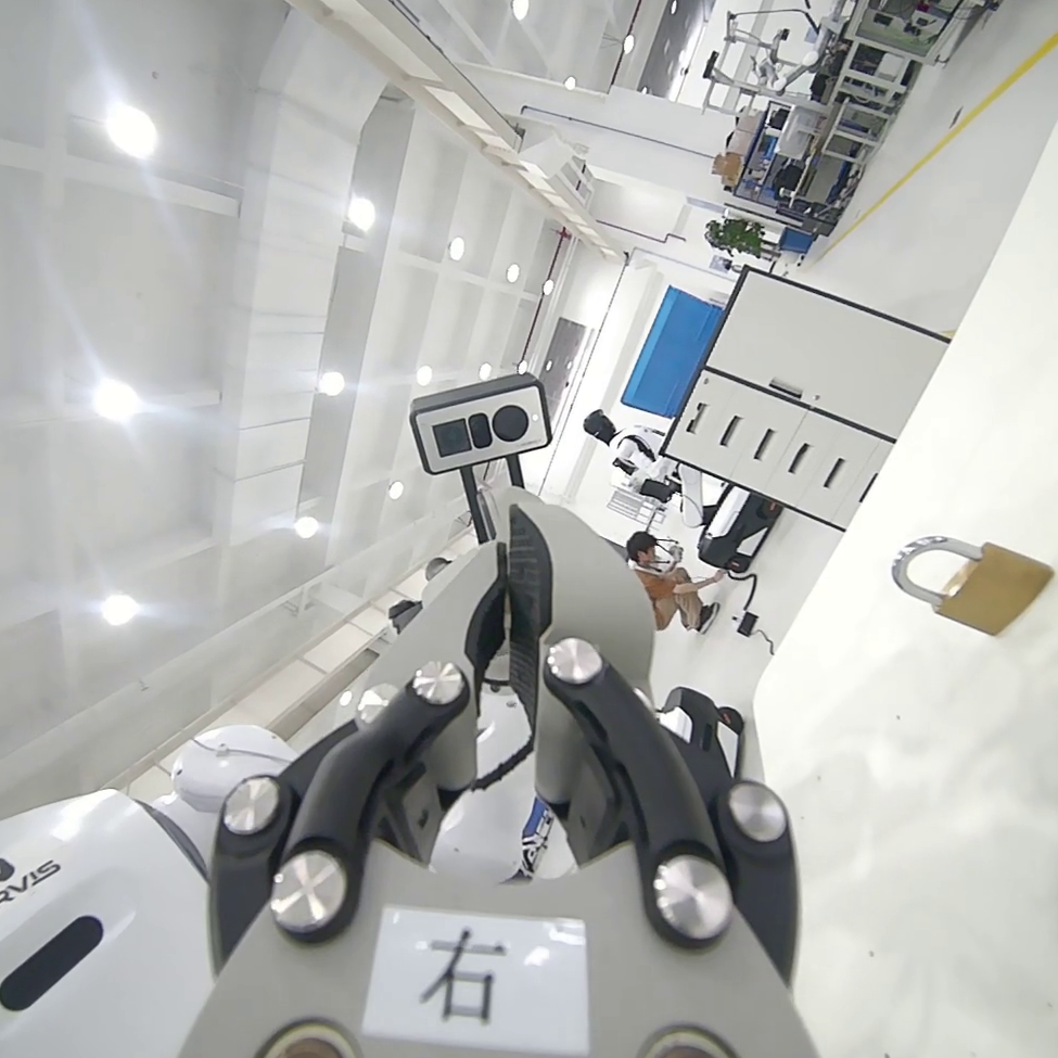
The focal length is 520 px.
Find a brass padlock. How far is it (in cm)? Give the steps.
Location: (997, 583)
Endpoints: (953, 619), (981, 546)
Apparent span = √((981 - 953)² + (619 - 546)²) = 78 px
Physical span ≈ 4.3 cm
Depth = focal length × physical span / apparent span = 520 × 4.3 / 78 = 28.7 cm
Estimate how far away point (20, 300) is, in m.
2.65
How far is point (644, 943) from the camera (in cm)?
6.1
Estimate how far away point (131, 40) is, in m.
2.51
